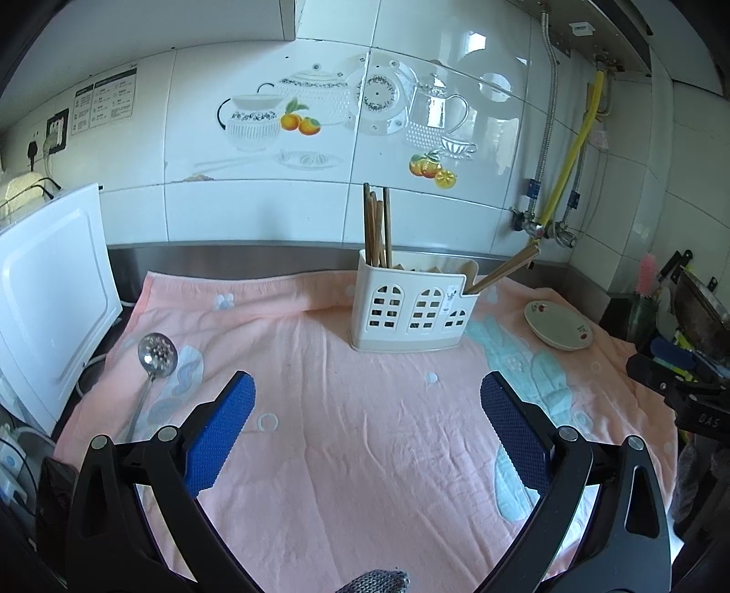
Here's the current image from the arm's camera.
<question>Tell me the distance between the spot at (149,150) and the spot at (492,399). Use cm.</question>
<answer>55.1</answer>
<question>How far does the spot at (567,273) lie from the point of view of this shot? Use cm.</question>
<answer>65.3</answer>
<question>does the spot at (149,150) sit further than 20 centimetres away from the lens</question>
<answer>Yes.</answer>
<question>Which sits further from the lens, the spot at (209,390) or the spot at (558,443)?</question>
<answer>spot at (209,390)</answer>
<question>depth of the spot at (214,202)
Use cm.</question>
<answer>40.3</answer>
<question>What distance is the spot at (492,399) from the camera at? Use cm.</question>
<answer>9.8</answer>
